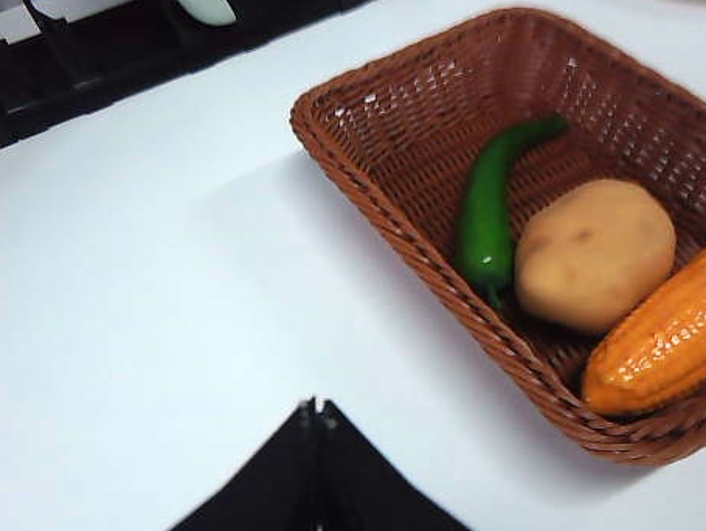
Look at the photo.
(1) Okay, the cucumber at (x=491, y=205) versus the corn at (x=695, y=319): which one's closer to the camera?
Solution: the corn
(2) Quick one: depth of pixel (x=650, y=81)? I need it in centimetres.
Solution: 41.7 cm
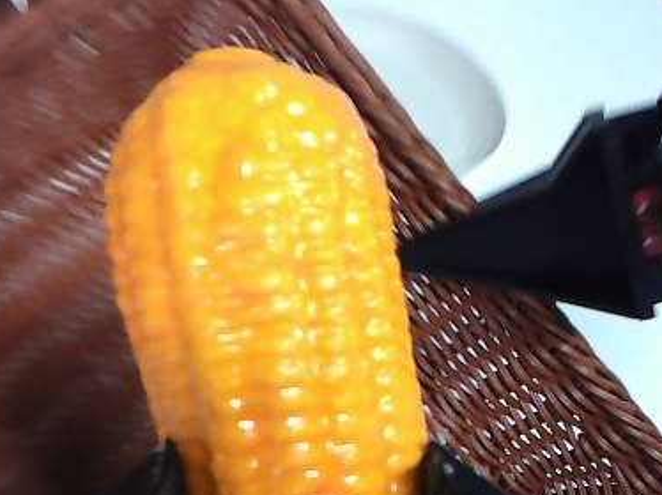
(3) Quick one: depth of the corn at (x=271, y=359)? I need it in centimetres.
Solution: 11.6 cm
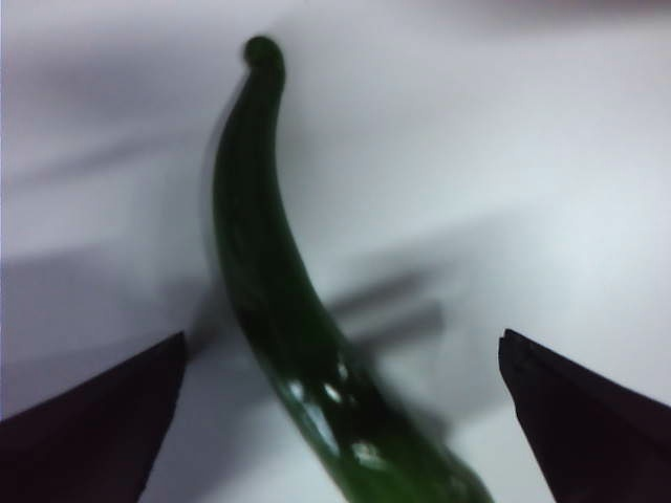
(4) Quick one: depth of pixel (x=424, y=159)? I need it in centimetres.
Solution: 15.6 cm
